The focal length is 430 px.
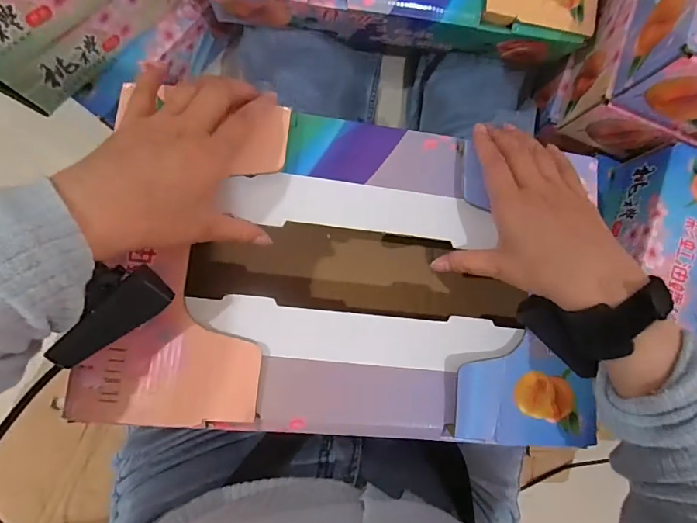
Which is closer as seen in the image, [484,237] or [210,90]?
[210,90]

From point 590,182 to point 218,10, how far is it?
403 mm

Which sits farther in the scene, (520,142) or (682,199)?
(682,199)

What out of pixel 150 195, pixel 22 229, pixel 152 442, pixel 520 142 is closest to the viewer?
pixel 22 229

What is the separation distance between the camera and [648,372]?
25.5cm

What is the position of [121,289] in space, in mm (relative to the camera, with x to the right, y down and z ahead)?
(-133, 16, 269)

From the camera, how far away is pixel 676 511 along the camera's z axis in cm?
25.5

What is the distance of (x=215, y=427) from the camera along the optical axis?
1.055 feet

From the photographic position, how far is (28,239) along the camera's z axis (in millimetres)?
224

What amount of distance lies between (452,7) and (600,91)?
6.87 inches

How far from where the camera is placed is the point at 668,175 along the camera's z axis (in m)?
0.416

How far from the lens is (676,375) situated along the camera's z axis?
248 millimetres

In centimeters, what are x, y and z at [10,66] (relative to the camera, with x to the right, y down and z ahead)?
(-27.8, -16.2, 38.3)

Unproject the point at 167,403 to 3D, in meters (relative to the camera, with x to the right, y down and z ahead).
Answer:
(-0.125, 0.098, 0.313)

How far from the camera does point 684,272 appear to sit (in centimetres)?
41.0

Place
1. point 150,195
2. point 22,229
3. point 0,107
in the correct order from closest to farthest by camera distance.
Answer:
point 22,229 → point 150,195 → point 0,107

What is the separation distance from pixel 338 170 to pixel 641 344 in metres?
0.252

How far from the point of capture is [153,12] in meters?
0.476

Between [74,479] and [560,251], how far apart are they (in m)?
0.593

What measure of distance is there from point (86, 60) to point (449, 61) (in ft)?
1.316

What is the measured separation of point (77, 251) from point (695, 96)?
48.6 centimetres

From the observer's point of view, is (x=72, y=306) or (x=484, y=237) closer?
(x=72, y=306)

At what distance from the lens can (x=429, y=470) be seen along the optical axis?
0.383 meters
